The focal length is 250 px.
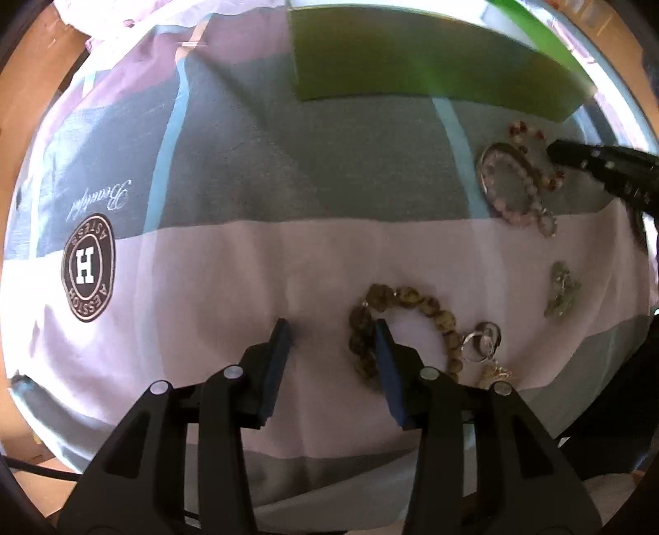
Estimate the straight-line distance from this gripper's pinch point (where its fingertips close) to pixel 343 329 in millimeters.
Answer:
12

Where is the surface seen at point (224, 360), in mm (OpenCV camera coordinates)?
(-55, 51, 117)

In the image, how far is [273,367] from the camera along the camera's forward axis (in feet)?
0.280

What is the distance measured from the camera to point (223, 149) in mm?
135

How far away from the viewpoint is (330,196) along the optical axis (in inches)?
5.15

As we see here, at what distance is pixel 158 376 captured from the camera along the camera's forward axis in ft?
0.374

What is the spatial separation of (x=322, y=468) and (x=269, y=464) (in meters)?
0.030

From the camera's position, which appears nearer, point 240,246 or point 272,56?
point 240,246

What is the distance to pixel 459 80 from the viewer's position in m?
0.124

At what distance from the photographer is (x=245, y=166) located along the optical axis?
0.133 meters

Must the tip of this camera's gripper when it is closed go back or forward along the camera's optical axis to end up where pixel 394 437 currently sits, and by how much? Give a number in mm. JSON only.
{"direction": "back", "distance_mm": 19}

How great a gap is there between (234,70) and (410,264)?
0.636ft

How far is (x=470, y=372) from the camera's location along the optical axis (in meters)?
0.117

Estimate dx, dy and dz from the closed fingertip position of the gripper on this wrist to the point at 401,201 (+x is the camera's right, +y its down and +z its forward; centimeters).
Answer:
(3.9, -6.8, 0.1)

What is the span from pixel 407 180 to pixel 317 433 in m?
0.147

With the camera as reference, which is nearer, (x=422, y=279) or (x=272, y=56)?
(x=422, y=279)

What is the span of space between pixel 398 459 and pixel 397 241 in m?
0.124

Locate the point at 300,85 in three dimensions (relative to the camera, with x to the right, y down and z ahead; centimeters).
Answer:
(-1.8, -10.8, 12.7)

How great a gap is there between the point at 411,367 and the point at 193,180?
15.0 centimetres

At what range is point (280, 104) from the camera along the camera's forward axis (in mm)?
141

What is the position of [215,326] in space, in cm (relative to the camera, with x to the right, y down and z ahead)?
(-5.9, 3.4, 12.0)

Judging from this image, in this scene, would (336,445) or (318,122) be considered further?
(318,122)

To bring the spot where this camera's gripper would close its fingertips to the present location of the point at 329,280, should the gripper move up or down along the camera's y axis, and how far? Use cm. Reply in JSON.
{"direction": "up", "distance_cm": 2.6}

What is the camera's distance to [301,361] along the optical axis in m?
0.118

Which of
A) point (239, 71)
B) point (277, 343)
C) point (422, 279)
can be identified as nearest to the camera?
point (277, 343)

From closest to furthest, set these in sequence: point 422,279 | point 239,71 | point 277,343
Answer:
point 277,343, point 422,279, point 239,71
